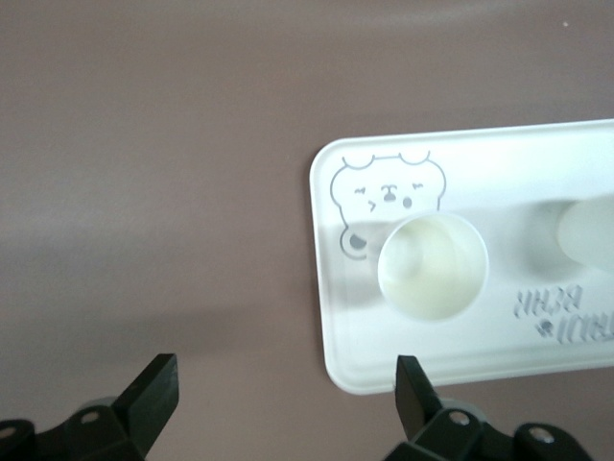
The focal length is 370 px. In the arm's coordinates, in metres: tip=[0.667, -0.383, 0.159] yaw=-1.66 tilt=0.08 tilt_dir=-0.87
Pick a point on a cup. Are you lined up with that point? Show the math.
Cup: at (434, 256)
Where the gripper would land: (288, 299)
Gap right in the image ≈ 0.131 m
Gap up in the image ≈ 0.036 m
Image right, in the arm's axes = (cos(yaw), sin(yaw)) = (cos(-1.66), sin(-1.66)) = (-0.089, -0.996)
Image up, in the arm's axes = (-sin(yaw), cos(yaw)) = (0.996, -0.089)
Move = gap right × image right + gap up × image up = 0.131 × (-0.089, -0.996) + 0.036 × (0.996, -0.089) = (0.024, -0.134) m
Goal = tip + move = (0.667, -0.383) + (0.024, -0.134) = (0.691, -0.517) m
Length of the move = √(0.024² + (-0.134)²) = 0.136 m
Lined up (within 0.02 m)? 0.136 ≥ 0.02, so no
